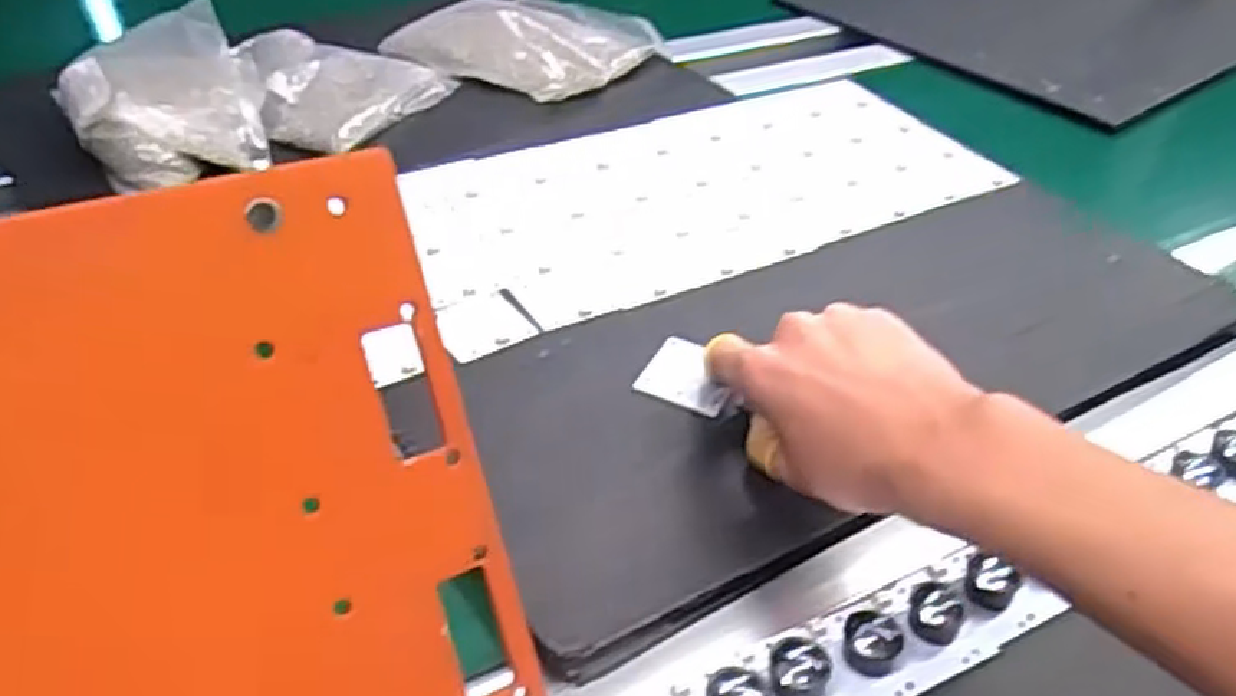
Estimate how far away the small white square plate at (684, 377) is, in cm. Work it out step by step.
Edges: (643, 368), (738, 403)
Actual size ≈ 5.1 cm
Apparent size = sqrt((738 - 643)^2 + (403 - 368)^2) = 101 px
Focal length ≈ 1050 px
Depth = focal length * actual size / apparent size = 1050 * 5.1 / 101 = 53.0 cm
